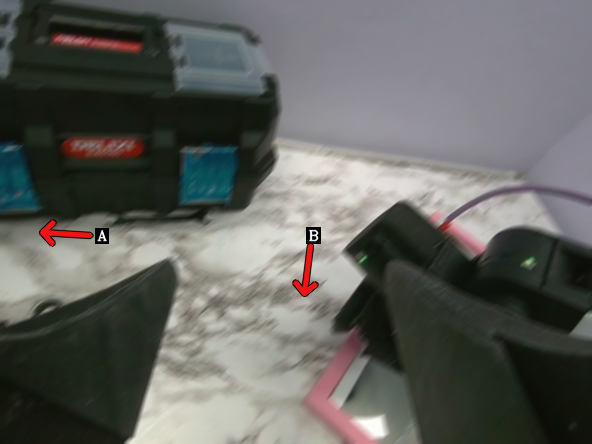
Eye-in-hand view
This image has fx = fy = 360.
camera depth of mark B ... 52 cm
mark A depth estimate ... 46 cm
